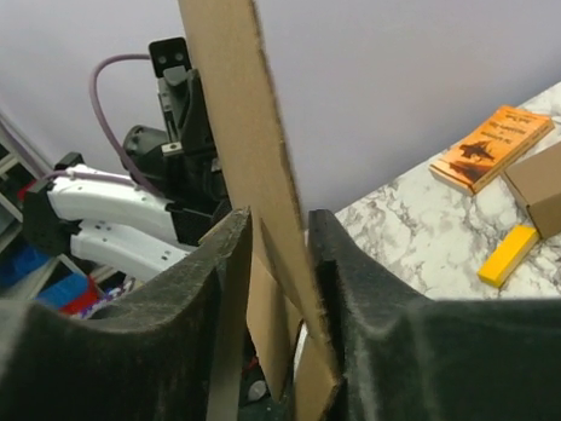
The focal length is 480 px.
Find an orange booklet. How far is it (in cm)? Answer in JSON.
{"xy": [473, 161], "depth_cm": 75.0}
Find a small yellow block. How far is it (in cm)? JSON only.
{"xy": [519, 242], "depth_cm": 57.5}
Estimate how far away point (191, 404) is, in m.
0.07
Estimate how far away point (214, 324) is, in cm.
8.6
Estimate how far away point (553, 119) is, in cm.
75.4
